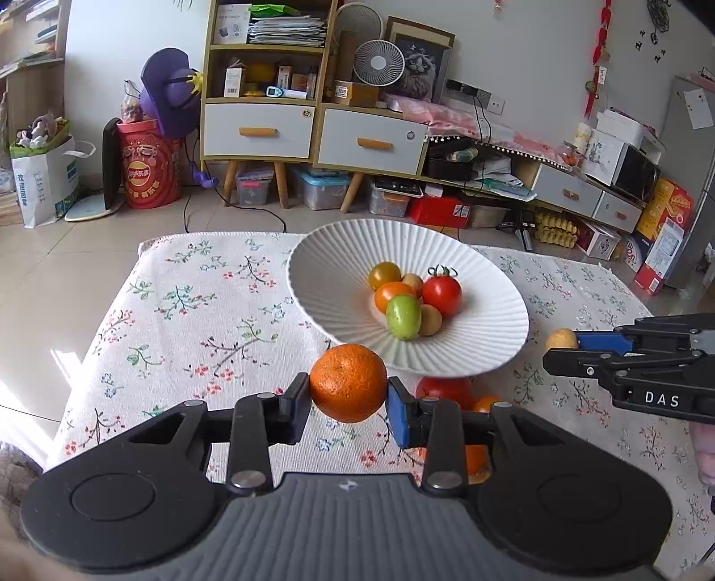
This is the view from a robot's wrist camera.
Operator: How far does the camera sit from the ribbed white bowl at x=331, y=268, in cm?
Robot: The camera is 28.7cm from the ribbed white bowl at x=331, y=268.
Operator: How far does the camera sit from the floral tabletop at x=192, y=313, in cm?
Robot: The camera is 25.6cm from the floral tabletop at x=192, y=313.
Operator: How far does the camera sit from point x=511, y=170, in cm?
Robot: The camera is 124.0cm from point x=511, y=170.
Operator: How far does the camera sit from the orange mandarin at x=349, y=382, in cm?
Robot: The camera is 13.2cm from the orange mandarin at x=349, y=382.
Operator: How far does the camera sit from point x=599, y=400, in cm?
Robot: The camera is 24.5cm from point x=599, y=400.
